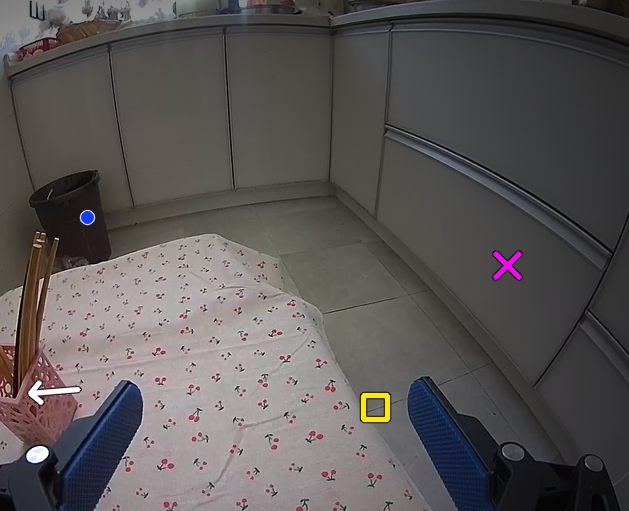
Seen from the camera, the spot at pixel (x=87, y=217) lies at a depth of 86.7 centimetres.
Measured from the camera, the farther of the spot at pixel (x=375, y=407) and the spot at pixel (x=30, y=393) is the spot at pixel (x=375, y=407).
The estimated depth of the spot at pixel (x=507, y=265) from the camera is 61.3 centimetres.
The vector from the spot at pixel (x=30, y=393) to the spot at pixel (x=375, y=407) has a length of 59.0 centimetres.
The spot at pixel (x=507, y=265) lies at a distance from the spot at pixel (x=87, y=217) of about 114.6 centimetres.
